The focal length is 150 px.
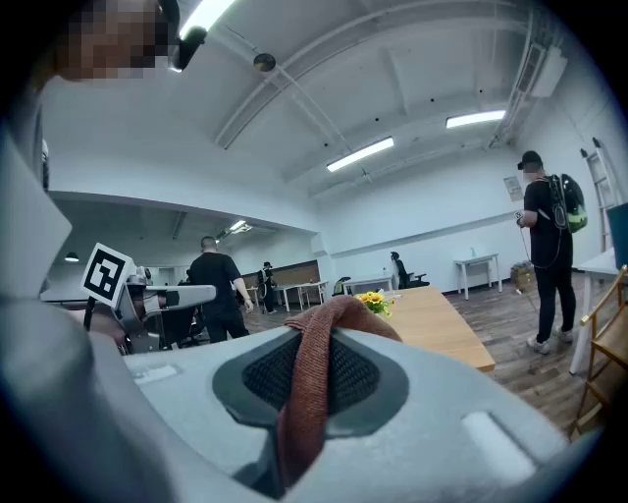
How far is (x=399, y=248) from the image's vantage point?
324.1 centimetres

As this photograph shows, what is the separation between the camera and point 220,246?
6.790m

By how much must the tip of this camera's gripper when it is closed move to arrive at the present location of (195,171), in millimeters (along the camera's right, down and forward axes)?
(-1731, -1224, 1527)

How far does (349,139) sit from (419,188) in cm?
189.9

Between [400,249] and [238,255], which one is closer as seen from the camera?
[400,249]

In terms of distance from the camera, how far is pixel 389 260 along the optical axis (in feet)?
11.120

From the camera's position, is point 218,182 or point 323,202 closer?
point 218,182

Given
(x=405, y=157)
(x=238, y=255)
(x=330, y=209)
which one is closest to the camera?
(x=405, y=157)

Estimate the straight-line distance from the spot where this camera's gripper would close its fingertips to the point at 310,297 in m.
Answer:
4.579

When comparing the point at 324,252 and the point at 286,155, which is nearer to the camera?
the point at 286,155

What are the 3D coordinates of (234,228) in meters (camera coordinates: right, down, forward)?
(-2.606, -0.762, 4.326)

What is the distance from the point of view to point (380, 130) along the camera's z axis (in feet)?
6.793

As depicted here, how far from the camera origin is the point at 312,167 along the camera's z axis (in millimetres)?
2859

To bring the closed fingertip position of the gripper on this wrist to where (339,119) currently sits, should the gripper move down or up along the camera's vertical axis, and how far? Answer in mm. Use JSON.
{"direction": "up", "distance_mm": 2321}

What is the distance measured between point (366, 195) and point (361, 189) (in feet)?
0.782

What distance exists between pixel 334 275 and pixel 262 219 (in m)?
2.468

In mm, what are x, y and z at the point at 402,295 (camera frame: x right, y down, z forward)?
(754, 372, 1153)

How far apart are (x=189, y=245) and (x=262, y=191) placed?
4.919 meters

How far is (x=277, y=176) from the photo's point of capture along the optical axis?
3089 mm

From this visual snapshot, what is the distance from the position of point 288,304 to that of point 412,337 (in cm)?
483.1

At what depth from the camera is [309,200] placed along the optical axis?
13.192 feet

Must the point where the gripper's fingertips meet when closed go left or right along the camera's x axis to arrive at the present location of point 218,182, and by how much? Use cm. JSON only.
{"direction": "left", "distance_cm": 151.3}

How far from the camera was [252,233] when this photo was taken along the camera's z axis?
19.797ft

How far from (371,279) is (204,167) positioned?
3440mm

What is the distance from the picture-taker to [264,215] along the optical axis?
263.2cm

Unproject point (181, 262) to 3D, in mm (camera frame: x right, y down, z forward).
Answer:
(-5392, 417, 4702)

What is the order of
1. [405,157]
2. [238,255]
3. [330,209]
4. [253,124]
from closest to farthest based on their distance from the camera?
[253,124] → [405,157] → [330,209] → [238,255]
